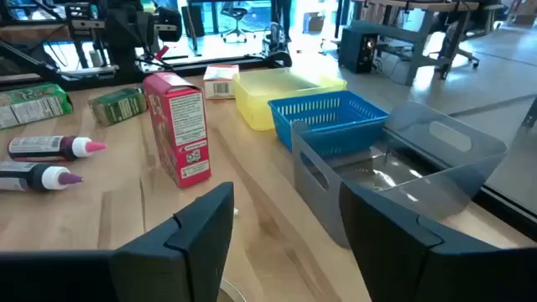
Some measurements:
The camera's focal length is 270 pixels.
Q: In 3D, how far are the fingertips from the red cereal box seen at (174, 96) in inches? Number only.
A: 8.3
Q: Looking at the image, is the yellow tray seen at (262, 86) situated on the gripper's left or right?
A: left
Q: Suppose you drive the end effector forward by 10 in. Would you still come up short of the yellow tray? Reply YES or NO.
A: YES
